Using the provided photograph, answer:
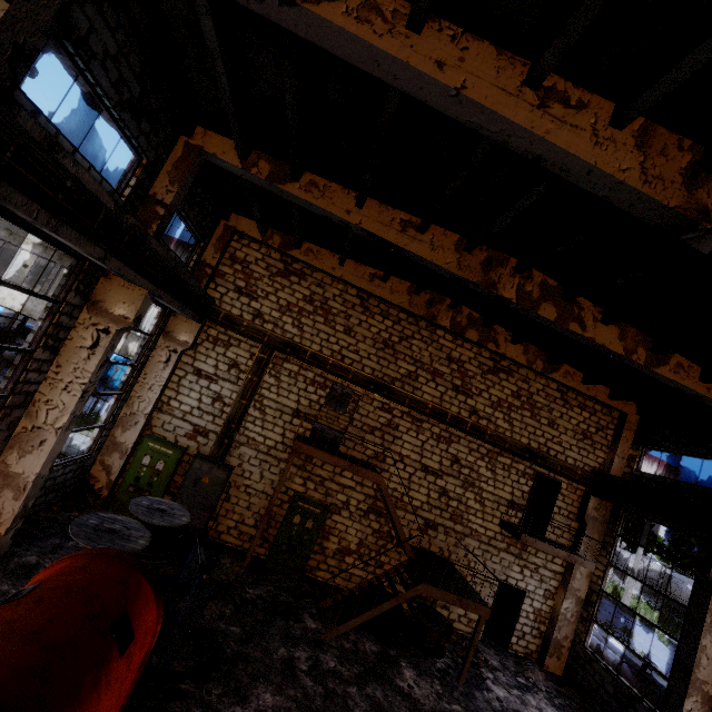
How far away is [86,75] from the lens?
5.68 metres

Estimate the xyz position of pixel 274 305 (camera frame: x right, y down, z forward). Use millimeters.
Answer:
(-3016, -1867, 13133)

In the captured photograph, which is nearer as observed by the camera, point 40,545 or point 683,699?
point 40,545

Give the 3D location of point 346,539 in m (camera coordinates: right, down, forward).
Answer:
(-0.34, 6.56, 12.77)

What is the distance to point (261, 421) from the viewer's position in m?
12.7

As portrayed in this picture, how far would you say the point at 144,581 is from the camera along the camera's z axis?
18.7 ft

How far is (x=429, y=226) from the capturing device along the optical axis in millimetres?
8711

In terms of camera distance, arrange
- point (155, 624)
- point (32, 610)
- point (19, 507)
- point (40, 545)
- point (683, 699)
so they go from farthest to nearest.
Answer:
point (683, 699) → point (40, 545) → point (19, 507) → point (155, 624) → point (32, 610)

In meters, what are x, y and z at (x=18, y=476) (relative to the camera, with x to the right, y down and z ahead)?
(-6.99, 2.50, 7.37)

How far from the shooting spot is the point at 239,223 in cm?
1281

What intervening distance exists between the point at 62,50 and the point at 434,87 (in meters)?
5.41

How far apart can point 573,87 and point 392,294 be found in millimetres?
8823

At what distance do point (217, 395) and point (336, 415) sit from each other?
10.7m

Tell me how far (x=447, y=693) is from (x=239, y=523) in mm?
7743

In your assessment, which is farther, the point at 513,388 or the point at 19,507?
the point at 513,388

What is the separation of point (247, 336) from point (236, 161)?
19.3ft

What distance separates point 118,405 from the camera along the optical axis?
11.3 meters

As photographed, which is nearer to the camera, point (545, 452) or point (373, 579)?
point (373, 579)

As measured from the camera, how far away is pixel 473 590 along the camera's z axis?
11164 millimetres

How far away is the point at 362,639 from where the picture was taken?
10.2 metres

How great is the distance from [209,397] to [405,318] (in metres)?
7.75

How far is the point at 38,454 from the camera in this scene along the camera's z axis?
7461 mm

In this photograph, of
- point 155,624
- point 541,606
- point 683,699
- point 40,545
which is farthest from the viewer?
point 541,606
